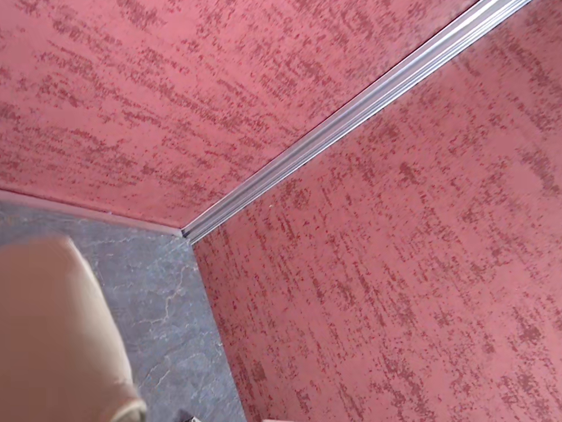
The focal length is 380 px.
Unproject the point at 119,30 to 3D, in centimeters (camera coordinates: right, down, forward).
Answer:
(-18.3, -19.0, 41.6)

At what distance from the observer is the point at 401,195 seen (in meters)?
0.735

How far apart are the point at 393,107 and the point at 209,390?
584 millimetres

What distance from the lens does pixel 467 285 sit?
668 millimetres

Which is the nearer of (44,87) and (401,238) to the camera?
(44,87)

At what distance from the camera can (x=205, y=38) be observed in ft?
1.602

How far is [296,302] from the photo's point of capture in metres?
0.775

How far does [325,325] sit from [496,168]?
1.161 feet

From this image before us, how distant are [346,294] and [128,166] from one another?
17.74 inches

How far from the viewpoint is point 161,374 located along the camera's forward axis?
1.919ft

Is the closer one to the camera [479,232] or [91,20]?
[91,20]

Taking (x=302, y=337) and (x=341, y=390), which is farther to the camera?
(x=302, y=337)

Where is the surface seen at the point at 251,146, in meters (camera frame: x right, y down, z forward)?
(-0.063, -0.111, 0.745)

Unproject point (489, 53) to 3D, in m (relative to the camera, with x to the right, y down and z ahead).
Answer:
(0.308, -0.223, 0.722)

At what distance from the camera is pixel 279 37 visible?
0.549m

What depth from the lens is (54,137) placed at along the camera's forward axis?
49.0 cm

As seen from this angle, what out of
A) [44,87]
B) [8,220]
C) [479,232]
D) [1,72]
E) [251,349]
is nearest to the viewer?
[1,72]

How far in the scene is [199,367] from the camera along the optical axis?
0.676 meters

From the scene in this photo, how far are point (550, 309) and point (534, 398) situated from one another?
4.64 inches

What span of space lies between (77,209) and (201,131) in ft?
0.824

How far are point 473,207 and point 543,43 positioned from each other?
0.236m

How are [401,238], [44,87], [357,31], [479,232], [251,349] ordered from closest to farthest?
[44,87], [357,31], [479,232], [401,238], [251,349]

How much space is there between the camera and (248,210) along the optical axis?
86.1cm
